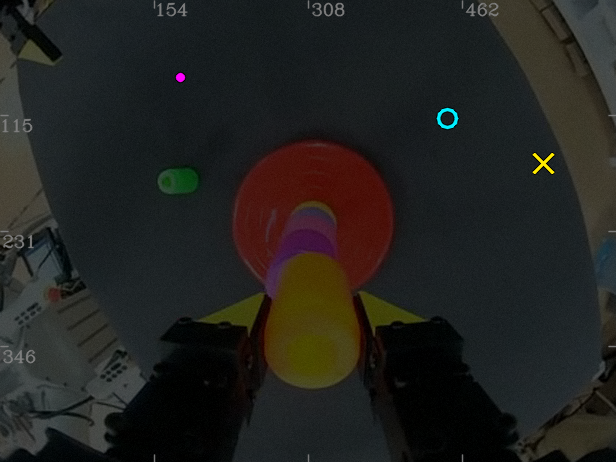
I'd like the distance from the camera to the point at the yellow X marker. Approx. 31.4 cm
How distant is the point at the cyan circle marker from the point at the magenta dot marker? Approx. 32.0 cm
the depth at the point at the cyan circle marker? Approx. 31.1 cm
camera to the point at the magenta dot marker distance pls Approx. 31.2 cm
